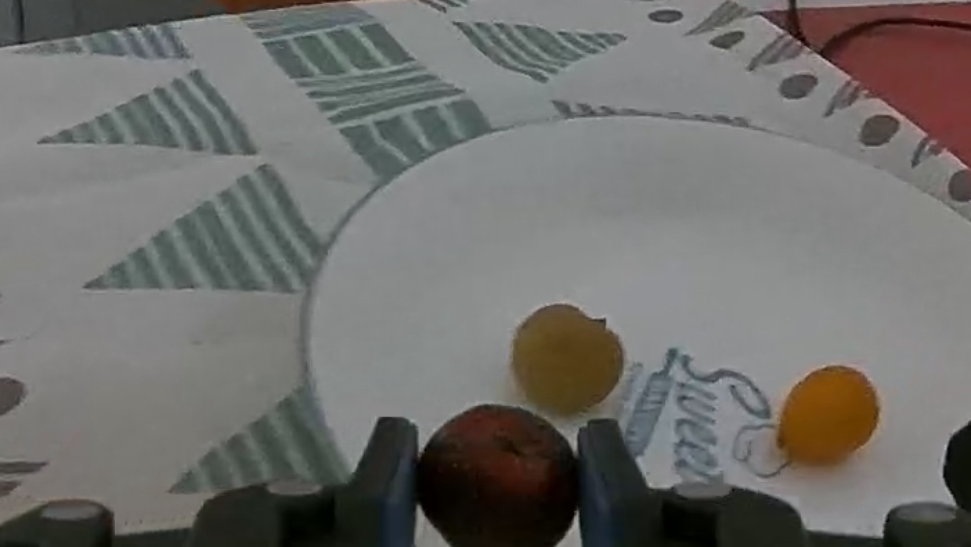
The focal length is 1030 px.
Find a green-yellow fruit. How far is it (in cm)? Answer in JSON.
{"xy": [569, 355], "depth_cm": 25.1}
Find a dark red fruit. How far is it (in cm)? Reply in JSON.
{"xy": [498, 483], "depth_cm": 13.0}
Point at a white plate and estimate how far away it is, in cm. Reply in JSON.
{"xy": [652, 218], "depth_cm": 30.8}
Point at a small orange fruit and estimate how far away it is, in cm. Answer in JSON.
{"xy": [830, 411], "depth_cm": 24.4}
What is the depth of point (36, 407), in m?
0.234
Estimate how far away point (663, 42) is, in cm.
46.1
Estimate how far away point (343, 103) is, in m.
0.378
